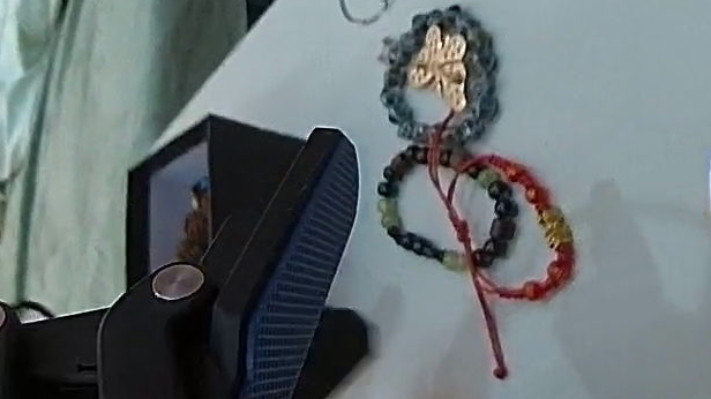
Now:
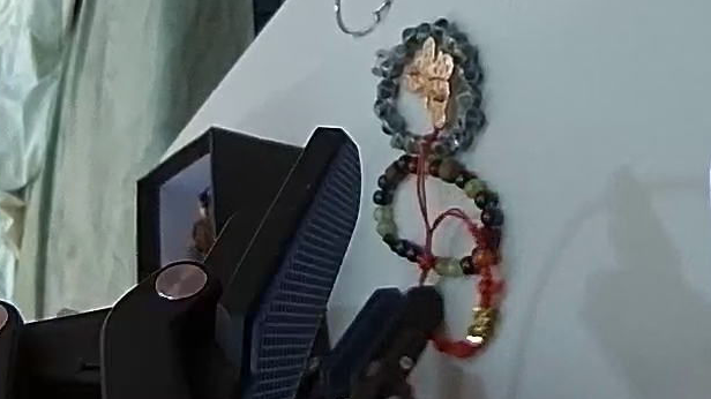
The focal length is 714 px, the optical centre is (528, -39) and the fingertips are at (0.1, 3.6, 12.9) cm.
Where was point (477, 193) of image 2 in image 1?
[491, 183]
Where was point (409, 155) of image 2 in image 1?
[417, 145]
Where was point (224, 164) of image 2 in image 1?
[221, 153]
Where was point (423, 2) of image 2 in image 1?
out of view
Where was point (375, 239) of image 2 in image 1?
[378, 234]
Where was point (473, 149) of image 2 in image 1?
[486, 138]
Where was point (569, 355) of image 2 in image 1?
[577, 355]
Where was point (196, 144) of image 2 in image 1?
[192, 132]
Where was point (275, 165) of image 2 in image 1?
[272, 159]
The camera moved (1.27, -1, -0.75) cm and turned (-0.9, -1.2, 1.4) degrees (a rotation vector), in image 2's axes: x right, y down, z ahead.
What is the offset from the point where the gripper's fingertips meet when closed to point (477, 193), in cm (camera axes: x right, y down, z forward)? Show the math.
Match in image 1: (491, 183)
Lens distortion: small
Corrected for the turn = (491, 183) rotated by (0.9, 1.2, -1.4) degrees = (511, 171)
Parallax in x = 511 - 477 = 34 px
Pixels from centre = 511 - 528 = -17 px
Depth = (focal length × move right - pixels from centre × move ahead) / parallax = (714 × 1.27 - (-17) × (-0.75)) / 34 = (906.78 - 12.75) / 34 = 894.03 / 34 = 26.3 cm
Right of the camera ≈ -1.9 cm
Down from the camera ≈ 8.9 cm
From the fingertips = (right, down, depth) - fingertips = (-1.9, 8.9, 26.3) - (0.1, 3.6, 12.9) = (-2.0, 5.3, 13.4) cm
Is that point where the fingertips would close? no
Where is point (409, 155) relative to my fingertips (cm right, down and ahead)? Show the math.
Match in image 1: (417, 145)
Lens distortion: small
Corrected for the turn = (417, 145) rotated by (0.9, 1.2, -1.4) degrees = (437, 135)
Parallax in x = 437 - 409 = 28 px
Pixels from centre = 437 - 528 = -91 px
Depth = (focal length × move right - pixels from centre × move ahead) / parallax = (714 × 1.27 - (-91) × (-0.75)) / 28 = (906.78 - 68.25) / 28 = 838.53 / 28 = 29.9 cm
Right of the camera ≈ -5.2 cm
Down from the camera ≈ 8.4 cm
From the fingertips = (right, down, depth) - fingertips = (-5.2, 8.4, 29.9) - (0.1, 3.6, 12.9) = (-5.3, 4.8, 17.0) cm
Is that point where the fingertips would close? no
